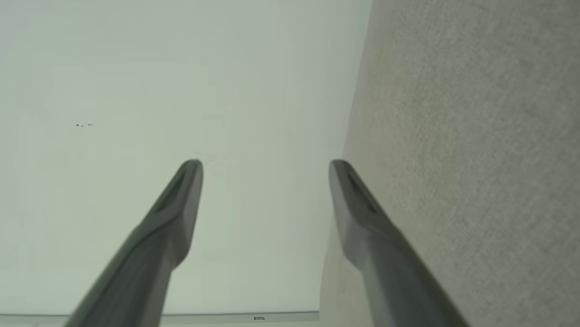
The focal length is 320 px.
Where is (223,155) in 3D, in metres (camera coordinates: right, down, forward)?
(-0.149, -0.019, 0.713)

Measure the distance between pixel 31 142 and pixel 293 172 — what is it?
1.929 ft

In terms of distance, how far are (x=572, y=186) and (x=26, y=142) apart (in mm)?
859

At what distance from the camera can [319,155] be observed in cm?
73.3

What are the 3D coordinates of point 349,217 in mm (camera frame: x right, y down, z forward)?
(16, 14, 87)

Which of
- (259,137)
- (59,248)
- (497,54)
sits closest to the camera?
(497,54)

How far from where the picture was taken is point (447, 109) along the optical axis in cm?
21.5

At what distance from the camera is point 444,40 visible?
0.217 m

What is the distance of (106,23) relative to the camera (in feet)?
1.709

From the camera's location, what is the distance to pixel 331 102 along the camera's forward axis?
0.654 meters

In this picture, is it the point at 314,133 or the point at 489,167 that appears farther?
the point at 314,133

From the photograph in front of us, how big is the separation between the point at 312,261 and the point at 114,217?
22.38 inches

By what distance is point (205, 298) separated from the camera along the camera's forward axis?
101.3 cm

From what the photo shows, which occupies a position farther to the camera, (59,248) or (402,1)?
(59,248)

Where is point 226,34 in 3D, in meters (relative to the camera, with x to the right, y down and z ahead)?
(-0.113, -0.229, 0.553)

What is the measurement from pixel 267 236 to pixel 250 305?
0.309 metres

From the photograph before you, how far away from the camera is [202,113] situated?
0.644 meters

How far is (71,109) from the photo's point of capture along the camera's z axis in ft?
2.000

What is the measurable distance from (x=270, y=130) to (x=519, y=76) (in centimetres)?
54.6

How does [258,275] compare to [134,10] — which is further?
[258,275]

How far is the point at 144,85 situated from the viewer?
0.595m

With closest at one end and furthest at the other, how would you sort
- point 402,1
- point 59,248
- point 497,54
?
point 497,54, point 402,1, point 59,248
